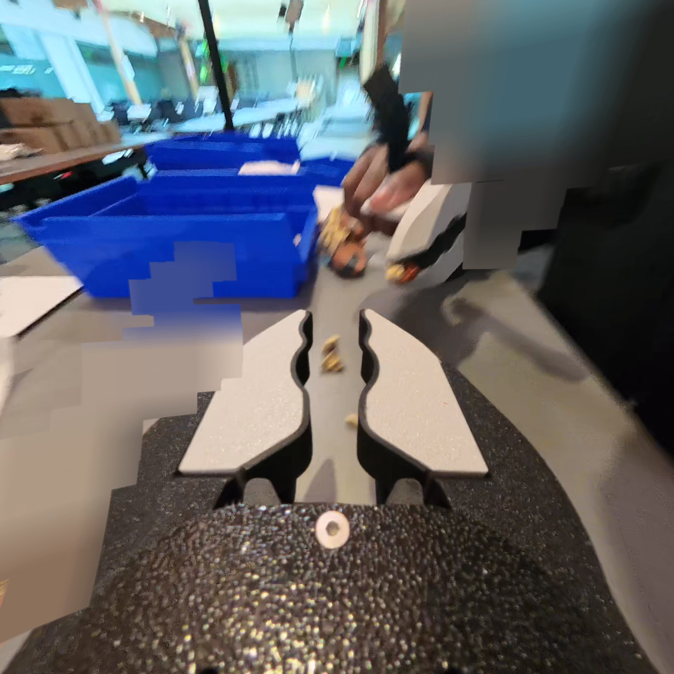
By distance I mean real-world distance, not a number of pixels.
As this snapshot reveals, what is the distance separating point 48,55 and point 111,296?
7.25 metres

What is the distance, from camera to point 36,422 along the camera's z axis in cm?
22.5

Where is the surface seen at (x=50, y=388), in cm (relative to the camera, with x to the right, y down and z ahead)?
(-25.5, 4.6, 25.1)

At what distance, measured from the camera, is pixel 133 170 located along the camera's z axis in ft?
7.76

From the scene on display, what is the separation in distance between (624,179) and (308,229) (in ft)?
1.02

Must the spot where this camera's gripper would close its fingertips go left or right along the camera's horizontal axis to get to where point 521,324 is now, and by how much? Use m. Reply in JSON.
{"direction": "right", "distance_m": 0.199}

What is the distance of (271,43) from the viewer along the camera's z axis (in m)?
4.85

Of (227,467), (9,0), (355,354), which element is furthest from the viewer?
(9,0)

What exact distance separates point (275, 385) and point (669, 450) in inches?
11.06

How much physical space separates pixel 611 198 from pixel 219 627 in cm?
26.5

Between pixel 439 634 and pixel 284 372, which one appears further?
pixel 284 372

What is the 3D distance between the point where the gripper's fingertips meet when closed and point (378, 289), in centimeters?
23.4

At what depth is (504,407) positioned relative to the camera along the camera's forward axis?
226 mm

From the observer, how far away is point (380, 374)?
0.09m

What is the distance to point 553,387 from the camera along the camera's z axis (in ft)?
0.79

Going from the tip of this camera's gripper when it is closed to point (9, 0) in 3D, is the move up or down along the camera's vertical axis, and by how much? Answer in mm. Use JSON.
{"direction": "up", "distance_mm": 4812}

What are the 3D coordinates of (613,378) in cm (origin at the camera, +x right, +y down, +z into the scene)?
(23.1, 3.5, 23.7)

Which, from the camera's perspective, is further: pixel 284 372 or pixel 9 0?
pixel 9 0

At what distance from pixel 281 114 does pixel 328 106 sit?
2.758 feet

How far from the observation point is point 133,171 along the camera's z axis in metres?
2.37

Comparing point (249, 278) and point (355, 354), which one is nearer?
point (355, 354)

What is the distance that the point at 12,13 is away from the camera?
4044 mm

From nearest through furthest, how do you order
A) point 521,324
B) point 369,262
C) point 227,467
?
point 227,467
point 521,324
point 369,262

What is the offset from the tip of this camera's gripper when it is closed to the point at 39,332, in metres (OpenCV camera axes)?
(-0.328, 0.006, 0.170)

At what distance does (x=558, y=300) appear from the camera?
0.992 ft

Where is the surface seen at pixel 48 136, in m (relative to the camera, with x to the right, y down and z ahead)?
(-1.822, -1.266, 1.784)

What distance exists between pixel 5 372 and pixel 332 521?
35.0 centimetres
